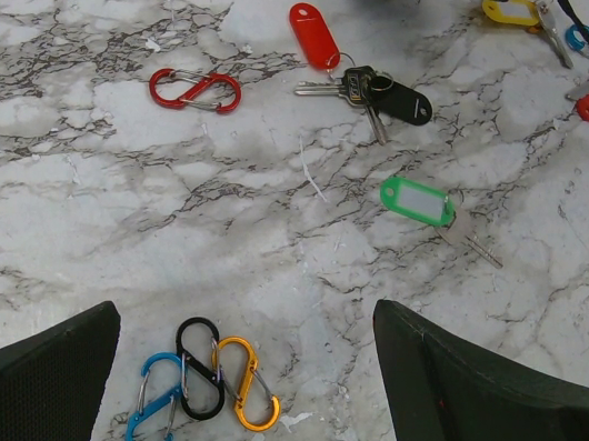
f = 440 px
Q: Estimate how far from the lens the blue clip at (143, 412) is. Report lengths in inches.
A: 8.3 in
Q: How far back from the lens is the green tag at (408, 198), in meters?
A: 0.267 m
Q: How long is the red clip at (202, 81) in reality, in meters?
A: 0.051 m
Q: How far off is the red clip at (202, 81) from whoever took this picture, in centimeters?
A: 24.5 cm
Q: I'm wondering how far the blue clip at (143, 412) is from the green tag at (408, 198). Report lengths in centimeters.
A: 19.3 cm
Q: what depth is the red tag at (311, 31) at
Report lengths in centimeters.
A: 26.9 cm
